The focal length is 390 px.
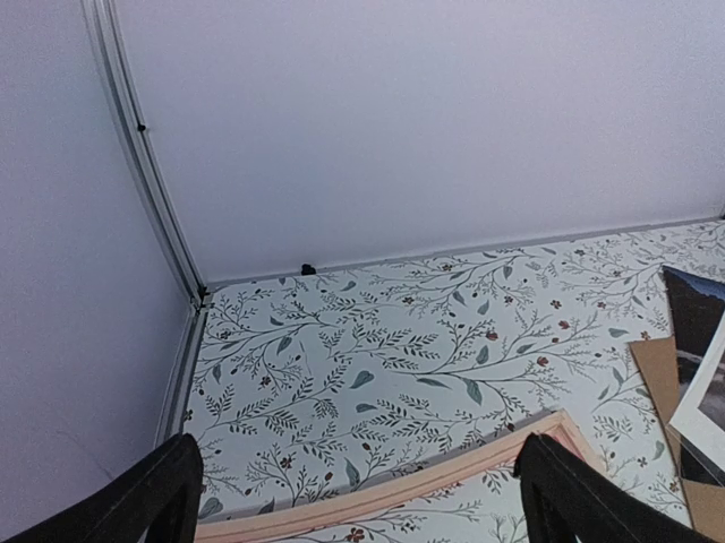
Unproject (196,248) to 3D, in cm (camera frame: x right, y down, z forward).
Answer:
(-26.1, -2.9, 58.3)

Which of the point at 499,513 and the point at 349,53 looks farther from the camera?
the point at 349,53

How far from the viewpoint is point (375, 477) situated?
342mm

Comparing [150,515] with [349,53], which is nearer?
[150,515]

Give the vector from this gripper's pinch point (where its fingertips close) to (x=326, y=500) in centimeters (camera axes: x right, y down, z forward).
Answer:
(-3.1, 17.2, 22.8)

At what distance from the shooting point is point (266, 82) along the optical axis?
443mm

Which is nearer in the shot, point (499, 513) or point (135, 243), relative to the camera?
point (499, 513)

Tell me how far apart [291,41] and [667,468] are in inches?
25.95

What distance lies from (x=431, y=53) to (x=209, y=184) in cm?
35.5

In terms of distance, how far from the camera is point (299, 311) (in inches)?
21.14

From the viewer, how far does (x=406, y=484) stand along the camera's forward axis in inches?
12.42

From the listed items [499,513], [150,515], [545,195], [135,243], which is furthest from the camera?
[545,195]

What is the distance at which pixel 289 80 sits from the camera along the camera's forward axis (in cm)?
44.6

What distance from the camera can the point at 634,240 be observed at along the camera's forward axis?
587 millimetres

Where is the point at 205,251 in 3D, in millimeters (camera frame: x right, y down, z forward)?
(-247, -23, 589)

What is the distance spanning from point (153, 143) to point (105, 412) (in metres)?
0.358

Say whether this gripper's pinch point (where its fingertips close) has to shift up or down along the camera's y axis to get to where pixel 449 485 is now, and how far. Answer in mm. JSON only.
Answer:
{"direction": "down", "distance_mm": 160}

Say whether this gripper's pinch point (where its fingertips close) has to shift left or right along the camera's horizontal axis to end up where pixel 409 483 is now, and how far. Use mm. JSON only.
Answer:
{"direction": "right", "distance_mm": 46}

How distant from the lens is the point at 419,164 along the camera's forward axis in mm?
535

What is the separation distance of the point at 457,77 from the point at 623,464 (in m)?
0.507

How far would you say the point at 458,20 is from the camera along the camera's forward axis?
412 mm

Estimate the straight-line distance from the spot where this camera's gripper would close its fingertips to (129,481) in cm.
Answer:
5.8

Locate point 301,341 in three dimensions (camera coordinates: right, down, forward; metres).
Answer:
(-0.075, 0.098, 0.495)

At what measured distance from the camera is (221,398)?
42.9 cm

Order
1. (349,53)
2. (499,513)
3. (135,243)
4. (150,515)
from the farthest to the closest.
1. (135,243)
2. (349,53)
3. (499,513)
4. (150,515)

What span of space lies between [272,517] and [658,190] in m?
0.825

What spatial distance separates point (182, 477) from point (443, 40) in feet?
1.674
